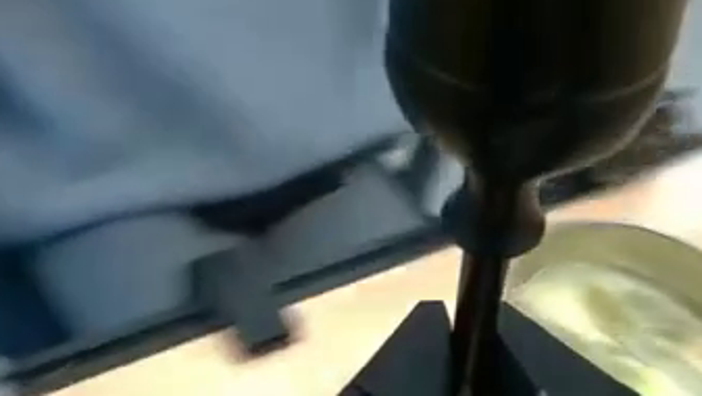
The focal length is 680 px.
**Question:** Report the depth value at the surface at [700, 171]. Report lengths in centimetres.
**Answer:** 40.9 centimetres

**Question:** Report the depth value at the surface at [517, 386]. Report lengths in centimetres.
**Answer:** 7.8 centimetres

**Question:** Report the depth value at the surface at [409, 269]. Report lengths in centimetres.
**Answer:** 31.9 centimetres

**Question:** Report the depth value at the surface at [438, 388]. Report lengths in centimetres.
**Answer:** 7.4 centimetres

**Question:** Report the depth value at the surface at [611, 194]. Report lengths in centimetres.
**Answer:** 38.1 centimetres

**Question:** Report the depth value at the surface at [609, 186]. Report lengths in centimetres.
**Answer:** 38.1 centimetres

